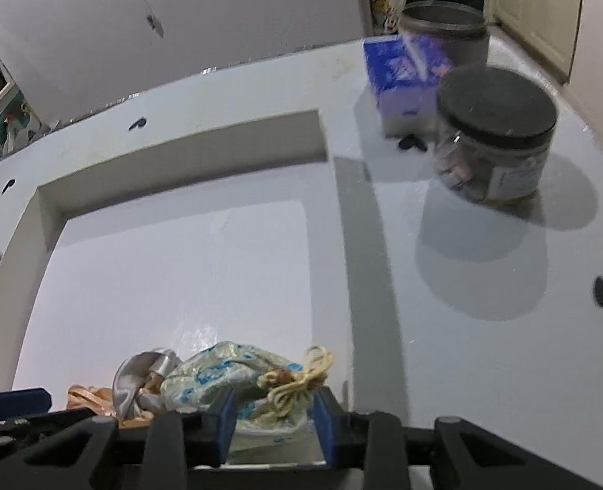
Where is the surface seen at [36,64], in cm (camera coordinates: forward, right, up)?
(97.4, -85.8, 64.9)

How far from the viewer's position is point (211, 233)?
0.32 m

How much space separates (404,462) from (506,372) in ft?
0.60

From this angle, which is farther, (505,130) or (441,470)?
(505,130)

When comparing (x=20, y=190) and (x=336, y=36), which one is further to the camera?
(x=336, y=36)

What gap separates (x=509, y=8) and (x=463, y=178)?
2.40m

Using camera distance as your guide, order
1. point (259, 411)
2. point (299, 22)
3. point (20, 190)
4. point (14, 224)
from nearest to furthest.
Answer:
point (259, 411), point (14, 224), point (20, 190), point (299, 22)

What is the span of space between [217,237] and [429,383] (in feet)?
0.66

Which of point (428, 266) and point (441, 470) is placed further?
point (428, 266)

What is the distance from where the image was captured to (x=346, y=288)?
255mm

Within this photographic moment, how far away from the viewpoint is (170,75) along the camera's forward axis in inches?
43.83

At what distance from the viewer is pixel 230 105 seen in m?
0.45

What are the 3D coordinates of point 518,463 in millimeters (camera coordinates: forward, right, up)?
(61, 46, -42)

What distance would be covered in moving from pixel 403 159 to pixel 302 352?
0.646 feet

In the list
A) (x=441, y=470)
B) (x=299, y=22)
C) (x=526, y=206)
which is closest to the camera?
(x=441, y=470)

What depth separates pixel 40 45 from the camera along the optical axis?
92.7 cm

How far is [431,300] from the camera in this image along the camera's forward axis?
0.818 ft

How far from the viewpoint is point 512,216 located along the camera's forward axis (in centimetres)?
27.8

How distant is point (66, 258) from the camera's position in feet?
1.14

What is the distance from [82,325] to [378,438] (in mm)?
300

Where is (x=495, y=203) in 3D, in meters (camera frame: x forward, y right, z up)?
(0.283, 0.156, 0.037)

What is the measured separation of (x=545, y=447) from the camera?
174mm

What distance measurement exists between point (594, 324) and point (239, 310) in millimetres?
259
